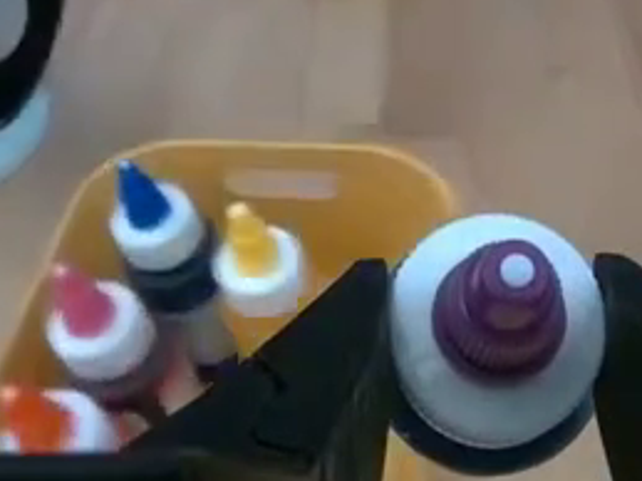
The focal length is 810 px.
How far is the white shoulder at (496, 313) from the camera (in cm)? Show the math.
True size ≈ 2.7 cm
Edge pixels: (496, 214), (496, 447)
Size in the image = 447 − 214 = 233 px
Distance from the camera = focal length × true size ÷ size in the image = 810 × 2.7 ÷ 233 = 9.4 cm
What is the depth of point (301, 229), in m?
0.340
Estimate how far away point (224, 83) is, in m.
0.465
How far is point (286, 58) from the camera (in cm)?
47.7
